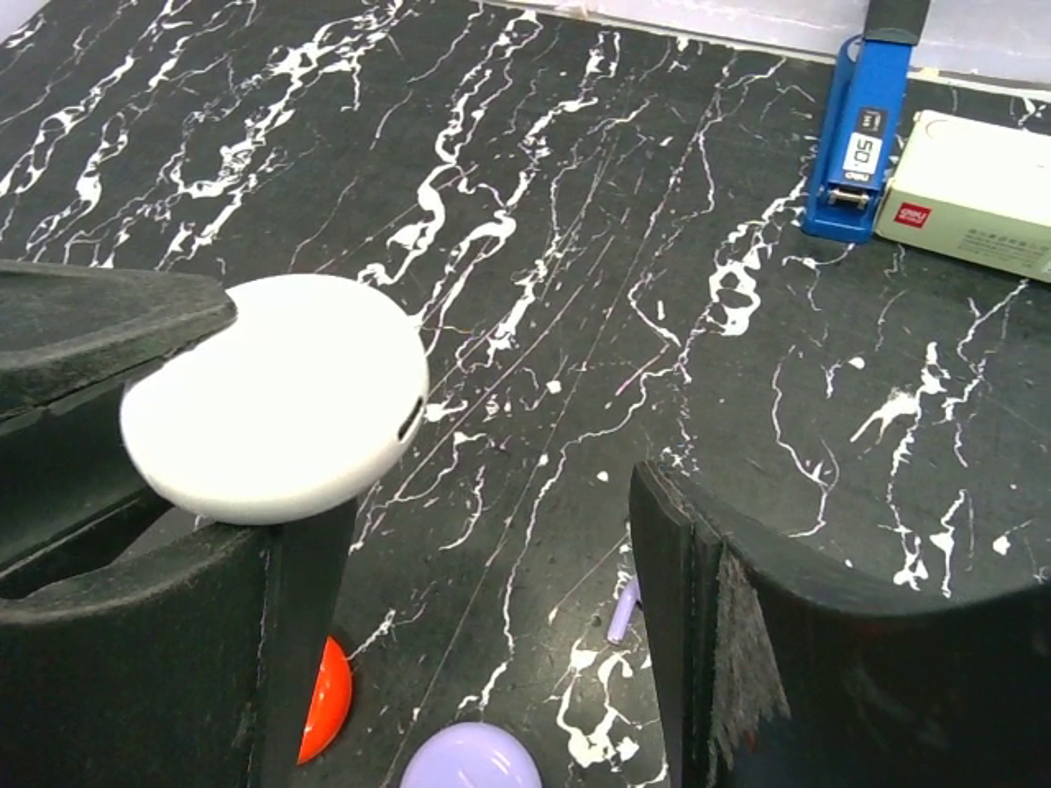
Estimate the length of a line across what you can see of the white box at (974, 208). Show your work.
Actual size ~ 6.2 cm
Edges: (960, 260), (997, 125)
Apparent size = sqrt((997 - 960)**2 + (260 - 125)**2) = 140 px
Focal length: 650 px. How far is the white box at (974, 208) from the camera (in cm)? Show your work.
Distance from the camera = focal length * actual size / apparent size = 650 * 6.2 / 140 = 28.8 cm
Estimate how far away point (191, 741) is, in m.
0.073
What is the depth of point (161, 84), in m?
0.436
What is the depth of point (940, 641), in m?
0.046
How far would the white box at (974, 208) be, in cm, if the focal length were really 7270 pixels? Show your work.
Distance from the camera = focal length * actual size / apparent size = 7270 * 6.2 / 140 = 322.0 cm
